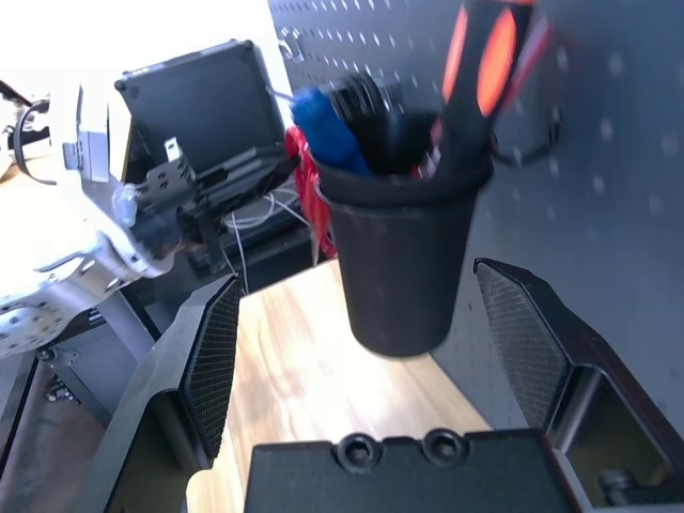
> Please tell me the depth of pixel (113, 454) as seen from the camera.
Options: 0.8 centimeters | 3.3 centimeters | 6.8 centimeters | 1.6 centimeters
6.8 centimeters
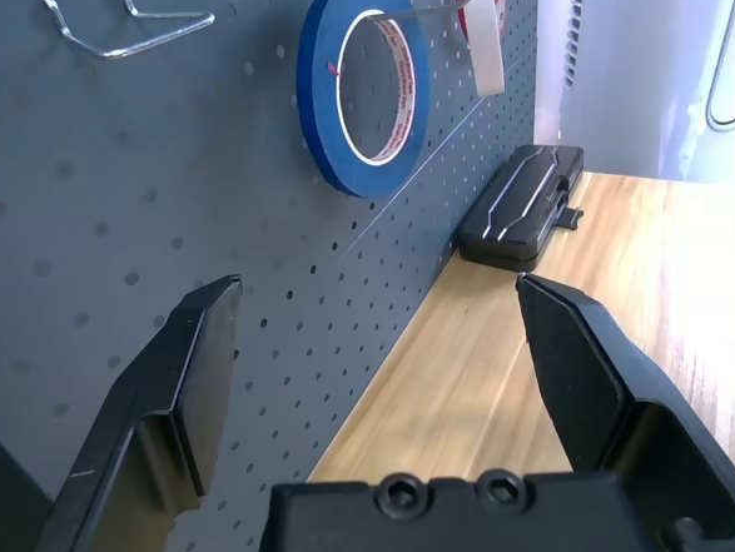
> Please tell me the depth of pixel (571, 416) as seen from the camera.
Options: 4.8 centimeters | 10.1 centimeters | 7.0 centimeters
10.1 centimeters
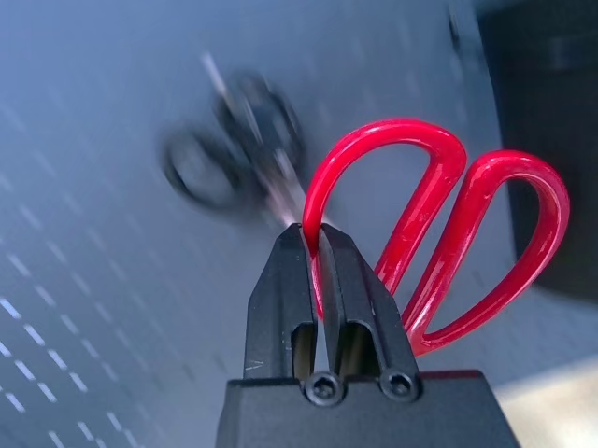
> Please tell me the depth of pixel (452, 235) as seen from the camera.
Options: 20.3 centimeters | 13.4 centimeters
13.4 centimeters
